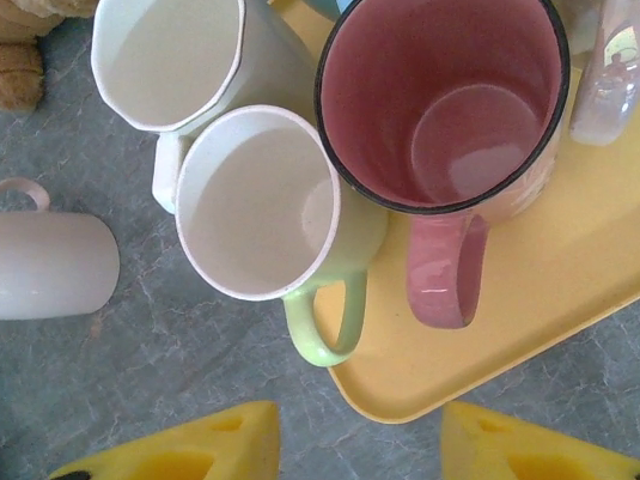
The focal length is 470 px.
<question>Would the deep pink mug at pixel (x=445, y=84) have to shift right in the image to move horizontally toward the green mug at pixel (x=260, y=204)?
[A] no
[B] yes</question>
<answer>[A] no</answer>
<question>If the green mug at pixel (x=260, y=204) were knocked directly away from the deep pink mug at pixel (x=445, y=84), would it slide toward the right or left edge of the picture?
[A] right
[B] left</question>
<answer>[B] left</answer>
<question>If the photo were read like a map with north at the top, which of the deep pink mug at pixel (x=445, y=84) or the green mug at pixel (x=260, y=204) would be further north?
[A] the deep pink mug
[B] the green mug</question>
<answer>[A] the deep pink mug</answer>
